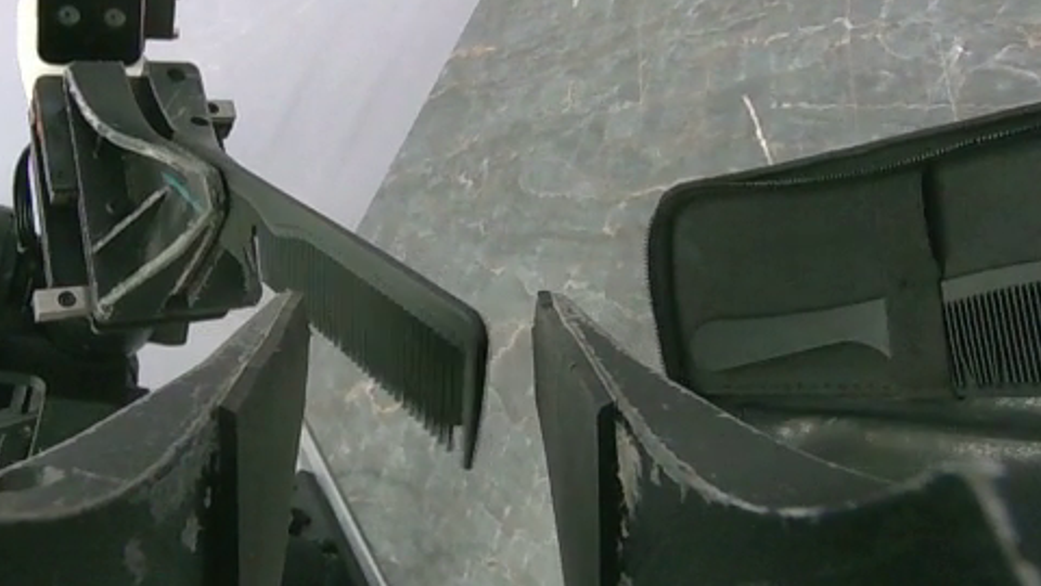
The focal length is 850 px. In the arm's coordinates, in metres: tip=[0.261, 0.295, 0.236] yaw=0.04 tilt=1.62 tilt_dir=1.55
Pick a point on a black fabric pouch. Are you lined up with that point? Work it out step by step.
Black fabric pouch: pixel (946, 261)
Where the gripper would land if lowered straight down: (430, 314)
Gap right in the picture ~ 0.035 m
Gap up in the picture ~ 0.089 m
Picture right, in the arm's axes = (cos(yaw), sin(yaw)) = (cos(0.04), sin(0.04)) = (0.999, 0.040)
Picture up, in the arm's axes = (-sin(yaw), cos(yaw)) = (-0.040, 0.999)
Move = gap right * picture right + gap up * picture up = 0.035 * (0.999, 0.040) + 0.089 * (-0.040, 0.999) = (0.031, 0.090) m
New position = tip + move = (0.261, 0.295) + (0.031, 0.090) = (0.292, 0.385) m
Length of the move = sqrt(0.031**2 + 0.090**2) = 0.095 m
Lined up (within 0.02 m)? 0.095 >= 0.02, so no
